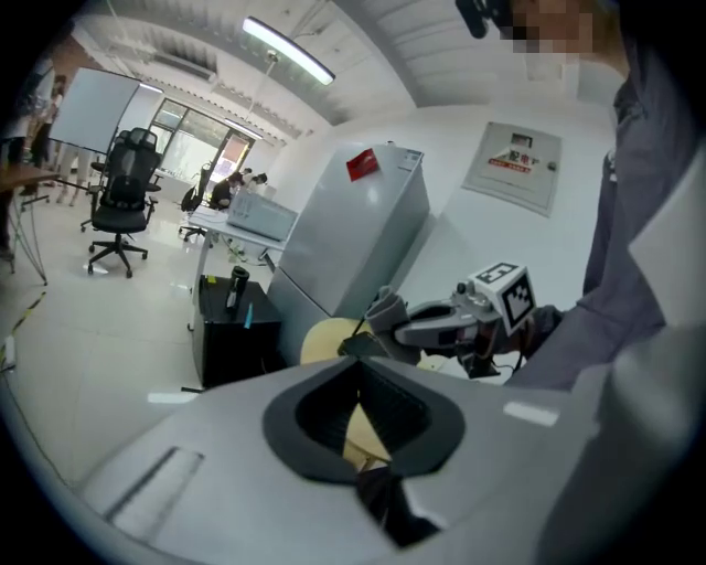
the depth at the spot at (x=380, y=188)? 66 cm or so.
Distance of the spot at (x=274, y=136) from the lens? Roughly 332 cm.
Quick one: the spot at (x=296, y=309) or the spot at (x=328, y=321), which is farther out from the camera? Probably the spot at (x=296, y=309).
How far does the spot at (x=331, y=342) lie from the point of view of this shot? 51 cm from the camera.
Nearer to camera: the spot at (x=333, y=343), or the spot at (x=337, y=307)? The spot at (x=333, y=343) is in front.
